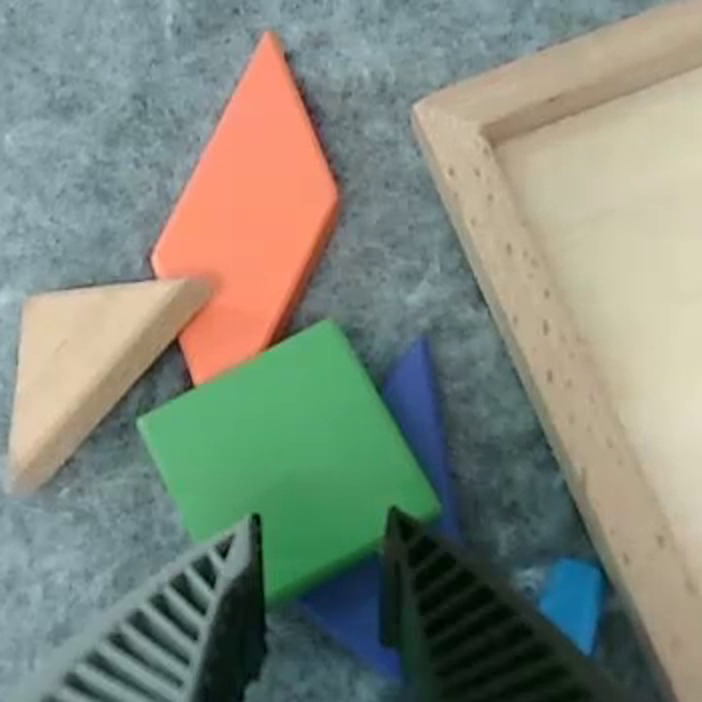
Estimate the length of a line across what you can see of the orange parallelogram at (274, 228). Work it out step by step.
True span ≈ 2.7 cm
Edge pixels: (187, 184), (323, 254)
Span in the image = √((323 − 187)² + (254 − 184)²) = 153 px
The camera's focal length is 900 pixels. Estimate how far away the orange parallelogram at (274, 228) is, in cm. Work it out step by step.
Depth = focal length × true span / span in the image = 900 × 2.7 / 153 = 15.9 cm
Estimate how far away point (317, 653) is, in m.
0.148
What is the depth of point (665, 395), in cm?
15.1
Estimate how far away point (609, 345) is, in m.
0.153
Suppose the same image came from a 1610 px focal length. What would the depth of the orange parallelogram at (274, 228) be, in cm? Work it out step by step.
Depth = focal length × true span / span in the image = 1610 × 2.7 / 153 = 28.4 cm
